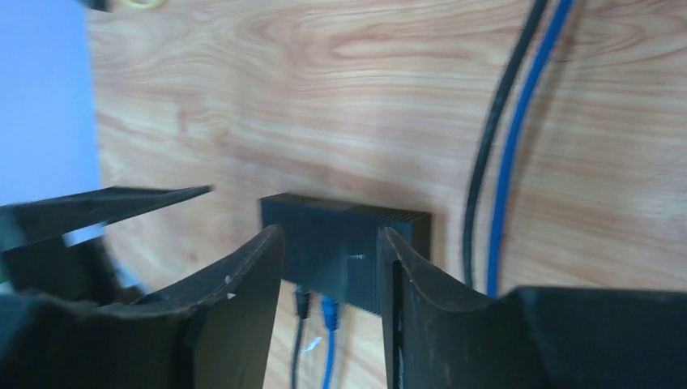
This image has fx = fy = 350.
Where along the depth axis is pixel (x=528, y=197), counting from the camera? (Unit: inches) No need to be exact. 7 in
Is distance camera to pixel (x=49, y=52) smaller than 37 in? yes
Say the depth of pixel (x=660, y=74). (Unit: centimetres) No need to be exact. 14 cm
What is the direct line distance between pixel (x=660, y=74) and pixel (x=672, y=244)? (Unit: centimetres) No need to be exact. 7 cm
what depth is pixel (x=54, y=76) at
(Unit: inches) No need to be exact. 23 in
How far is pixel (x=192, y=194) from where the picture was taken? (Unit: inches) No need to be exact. 10 in
